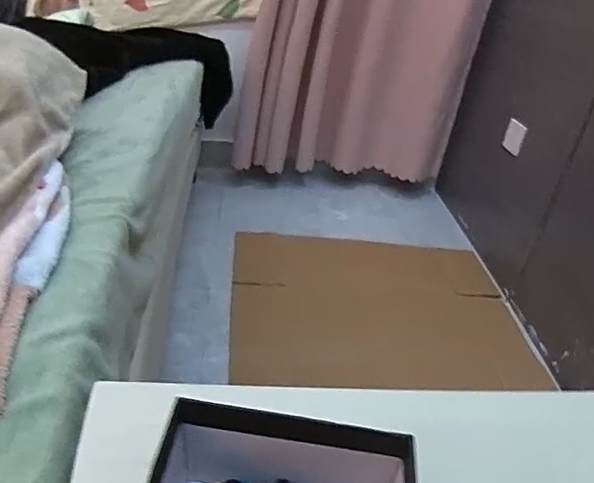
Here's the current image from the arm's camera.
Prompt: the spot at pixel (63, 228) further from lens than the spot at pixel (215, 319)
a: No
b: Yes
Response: a

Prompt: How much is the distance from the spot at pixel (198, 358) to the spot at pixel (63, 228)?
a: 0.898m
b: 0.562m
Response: b

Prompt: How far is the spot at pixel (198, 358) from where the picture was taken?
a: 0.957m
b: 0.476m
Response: a

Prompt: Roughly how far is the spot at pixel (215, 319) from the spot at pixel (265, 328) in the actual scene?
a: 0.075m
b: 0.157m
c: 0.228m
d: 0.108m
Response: d

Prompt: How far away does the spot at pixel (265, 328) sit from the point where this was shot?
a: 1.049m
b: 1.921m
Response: a

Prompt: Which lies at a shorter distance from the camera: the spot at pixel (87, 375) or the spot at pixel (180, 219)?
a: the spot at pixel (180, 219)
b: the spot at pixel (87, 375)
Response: b

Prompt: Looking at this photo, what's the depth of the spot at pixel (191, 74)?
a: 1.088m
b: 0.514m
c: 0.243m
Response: a

